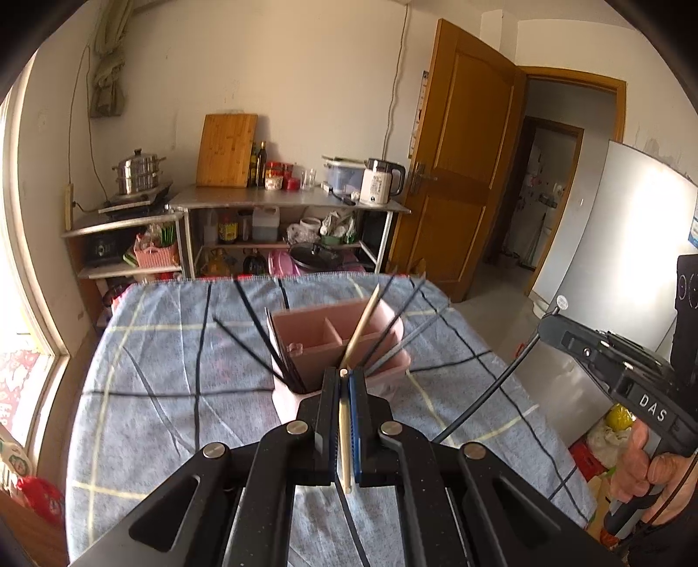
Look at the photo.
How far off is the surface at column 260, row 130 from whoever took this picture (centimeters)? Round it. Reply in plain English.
The camera is 124 centimeters from the surface at column 260, row 130.
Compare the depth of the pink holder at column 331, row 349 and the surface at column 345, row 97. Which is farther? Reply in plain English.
The surface at column 345, row 97, by depth.
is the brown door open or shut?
the brown door is open.
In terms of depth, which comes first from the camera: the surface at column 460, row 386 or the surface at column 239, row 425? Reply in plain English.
It's the surface at column 239, row 425.
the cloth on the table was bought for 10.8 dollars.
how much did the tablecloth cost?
the tablecloth cost 10.8 dollars.
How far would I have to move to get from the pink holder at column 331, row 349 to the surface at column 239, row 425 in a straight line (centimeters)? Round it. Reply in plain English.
Somewhere around 16 centimeters.
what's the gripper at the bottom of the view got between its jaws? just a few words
a thin, light-colored stick
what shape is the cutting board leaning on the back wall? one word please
rectangular
